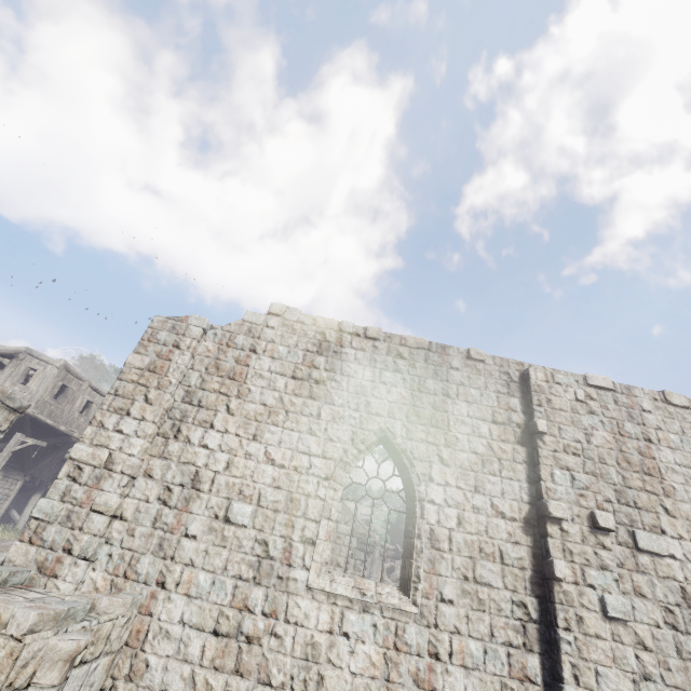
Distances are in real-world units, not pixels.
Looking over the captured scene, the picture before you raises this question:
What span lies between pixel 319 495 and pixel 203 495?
7.70 ft

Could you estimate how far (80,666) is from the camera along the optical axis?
4777mm

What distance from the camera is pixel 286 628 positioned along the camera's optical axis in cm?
607

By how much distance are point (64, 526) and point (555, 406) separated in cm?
1062

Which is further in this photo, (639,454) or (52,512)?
(639,454)

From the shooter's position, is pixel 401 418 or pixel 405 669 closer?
pixel 405 669

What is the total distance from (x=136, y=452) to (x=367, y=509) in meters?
57.4

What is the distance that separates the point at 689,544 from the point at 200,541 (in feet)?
32.9

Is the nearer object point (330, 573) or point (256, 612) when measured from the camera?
point (256, 612)

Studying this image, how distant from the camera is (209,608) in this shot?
613 cm

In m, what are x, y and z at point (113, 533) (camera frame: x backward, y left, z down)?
(-6.55, 4.39, 3.57)

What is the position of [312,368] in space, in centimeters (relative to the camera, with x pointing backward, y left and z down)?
(-873, 83, 59)

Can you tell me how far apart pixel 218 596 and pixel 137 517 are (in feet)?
7.12

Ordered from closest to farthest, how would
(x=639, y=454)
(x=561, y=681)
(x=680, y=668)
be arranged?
1. (x=561, y=681)
2. (x=680, y=668)
3. (x=639, y=454)

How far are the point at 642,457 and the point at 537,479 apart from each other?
2925 mm

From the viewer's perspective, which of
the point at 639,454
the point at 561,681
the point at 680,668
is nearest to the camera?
the point at 561,681

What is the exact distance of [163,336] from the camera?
332 inches

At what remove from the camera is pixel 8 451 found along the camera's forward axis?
1675 centimetres

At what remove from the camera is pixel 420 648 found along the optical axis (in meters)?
6.07

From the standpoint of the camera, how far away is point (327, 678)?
576 centimetres

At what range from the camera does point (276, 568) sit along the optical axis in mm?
6531

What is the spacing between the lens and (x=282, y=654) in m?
5.88

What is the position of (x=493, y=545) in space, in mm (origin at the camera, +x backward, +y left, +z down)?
(-6973, -2996, 4042)
